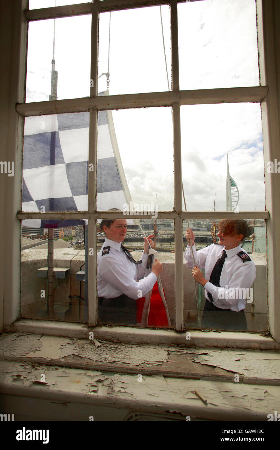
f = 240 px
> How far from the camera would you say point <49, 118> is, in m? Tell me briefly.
The camera sees point <49, 118> at a depth of 1.84 m.
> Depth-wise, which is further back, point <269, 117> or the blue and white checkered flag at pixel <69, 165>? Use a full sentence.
As for point <269, 117> and the blue and white checkered flag at pixel <69, 165>, the farther away is the blue and white checkered flag at pixel <69, 165>.
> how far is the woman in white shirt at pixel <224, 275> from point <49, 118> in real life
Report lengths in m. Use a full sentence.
The straight-line distance between point <49, 118> and the woman in white shirt at pixel <224, 275> is 1.81 m.
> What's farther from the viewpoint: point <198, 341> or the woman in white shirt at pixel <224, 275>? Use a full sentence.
Checking point <198, 341> against the woman in white shirt at pixel <224, 275>, the farther from the camera turns out to be the woman in white shirt at pixel <224, 275>.
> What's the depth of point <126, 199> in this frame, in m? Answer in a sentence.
The distance between the camera and point <126, 199> comes out to 1.76 m.
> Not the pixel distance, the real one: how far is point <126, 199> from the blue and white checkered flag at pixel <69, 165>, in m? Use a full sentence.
The distance of point <126, 199> from the blue and white checkered flag at pixel <69, 165> is about 0.52 m.
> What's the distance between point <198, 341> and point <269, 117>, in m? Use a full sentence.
In the real scene, point <198, 341> and point <269, 117> are separated by 1.53 m, point to point.
